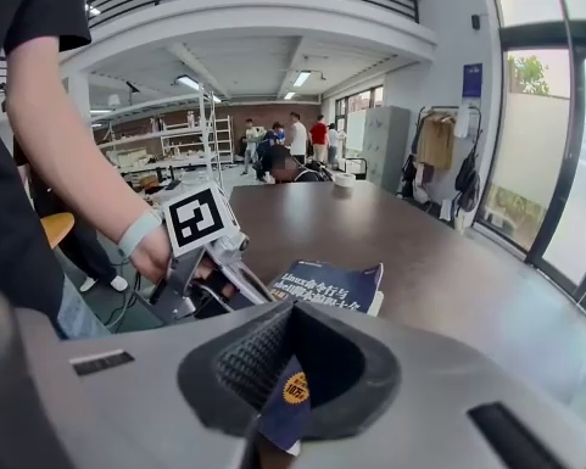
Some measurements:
Q: For the spot at column 133, row 139 and the spot at column 245, row 67, which is farther from the camera?
A: The spot at column 245, row 67
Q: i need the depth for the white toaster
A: No white toaster in view, so I can't say.
Q: Quick one: depth of the book?
A: 0.32 m
